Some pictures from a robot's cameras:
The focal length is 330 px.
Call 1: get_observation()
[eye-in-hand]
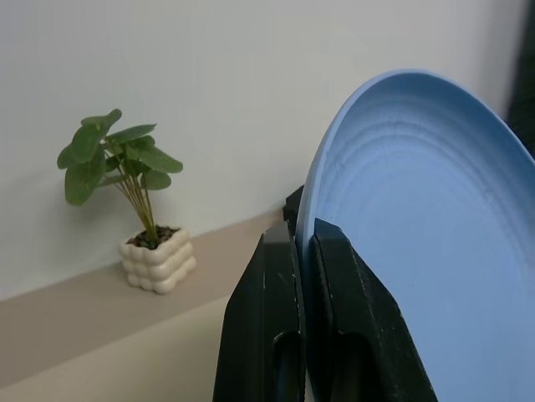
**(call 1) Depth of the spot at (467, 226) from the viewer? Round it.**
0.17 meters

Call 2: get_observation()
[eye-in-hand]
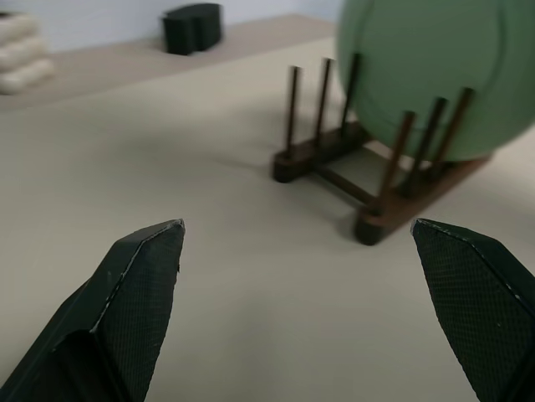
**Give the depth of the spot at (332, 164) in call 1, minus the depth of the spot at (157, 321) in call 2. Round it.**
0.05 meters

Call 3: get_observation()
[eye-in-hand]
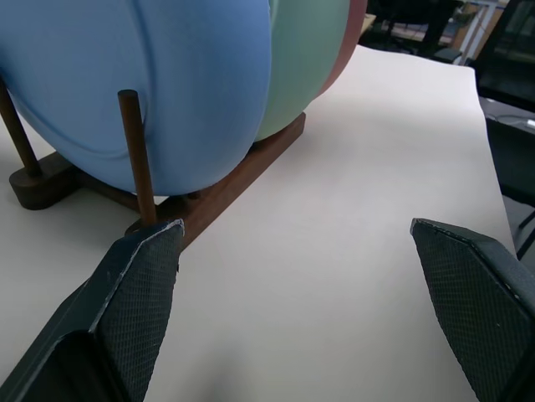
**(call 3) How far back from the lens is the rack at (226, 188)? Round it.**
0.23 meters

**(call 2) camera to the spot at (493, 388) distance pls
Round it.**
0.07 meters

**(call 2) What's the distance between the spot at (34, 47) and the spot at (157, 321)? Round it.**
0.54 meters

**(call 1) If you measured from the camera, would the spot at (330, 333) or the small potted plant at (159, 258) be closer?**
the spot at (330, 333)

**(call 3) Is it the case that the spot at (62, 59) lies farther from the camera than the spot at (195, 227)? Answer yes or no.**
no

